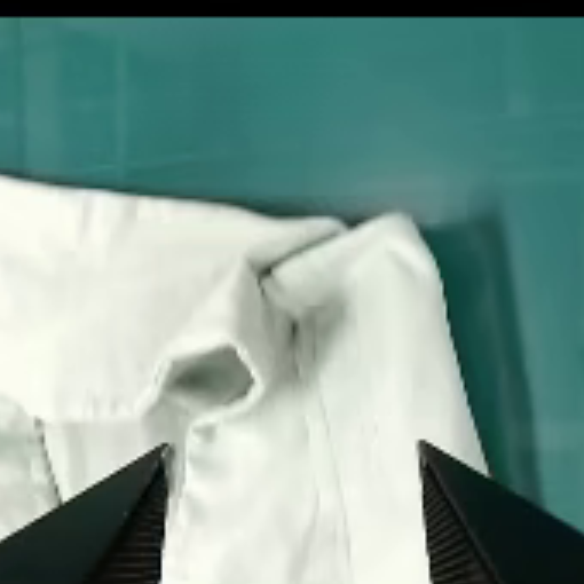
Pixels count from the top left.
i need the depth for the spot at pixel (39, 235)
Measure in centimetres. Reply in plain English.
The spot at pixel (39, 235) sits 42.8 centimetres from the camera.
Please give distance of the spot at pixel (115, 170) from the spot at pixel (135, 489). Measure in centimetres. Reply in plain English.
The distance of the spot at pixel (115, 170) from the spot at pixel (135, 489) is about 30.5 centimetres.
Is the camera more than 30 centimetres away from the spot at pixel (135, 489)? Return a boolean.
False
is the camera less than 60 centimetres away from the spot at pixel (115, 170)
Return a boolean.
True
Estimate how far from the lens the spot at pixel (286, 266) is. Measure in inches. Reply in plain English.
The distance between the lens and the spot at pixel (286, 266) is 13.9 inches.
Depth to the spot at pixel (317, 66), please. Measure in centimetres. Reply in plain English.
Along the camera's viewing axis, the spot at pixel (317, 66) is 36.5 centimetres out.
